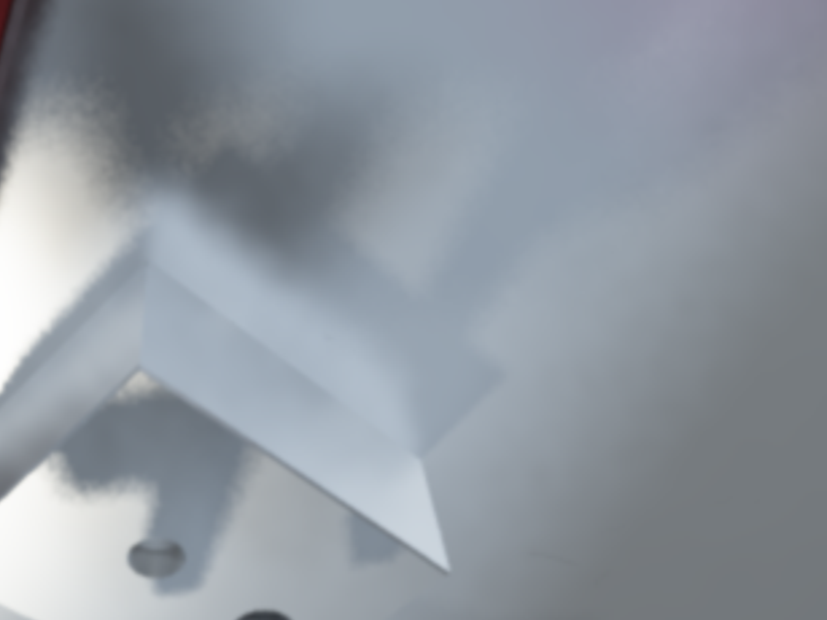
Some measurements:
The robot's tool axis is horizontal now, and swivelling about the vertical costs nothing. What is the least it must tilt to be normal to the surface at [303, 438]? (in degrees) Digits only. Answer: 0
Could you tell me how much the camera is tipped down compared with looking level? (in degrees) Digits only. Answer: 55
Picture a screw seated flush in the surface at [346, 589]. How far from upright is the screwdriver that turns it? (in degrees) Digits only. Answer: 0
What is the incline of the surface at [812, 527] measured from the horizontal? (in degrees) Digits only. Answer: 0
